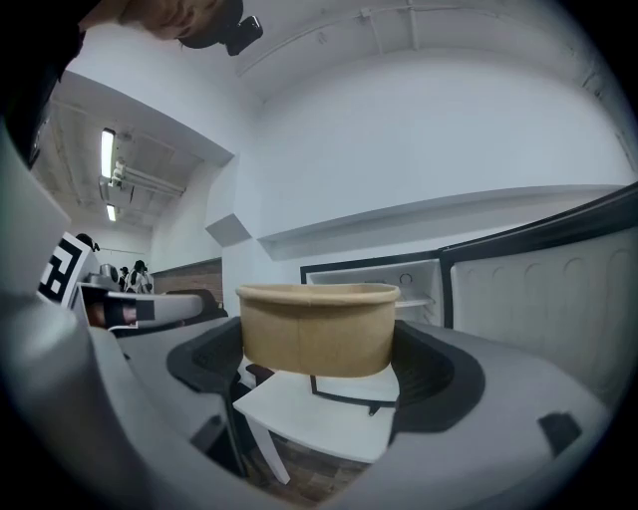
[INFO] sensor-to-spot at pixel [311, 137] distance: 88.0 cm
[INFO] estimated 3D distance, the container seen at [317, 326] to the spot at pixel [415, 254]: 37.8 cm
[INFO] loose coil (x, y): Loose coil not visible
[INFO] line length the spot at pixel [243, 260] to the spot at pixel [223, 272]: 27.8 cm
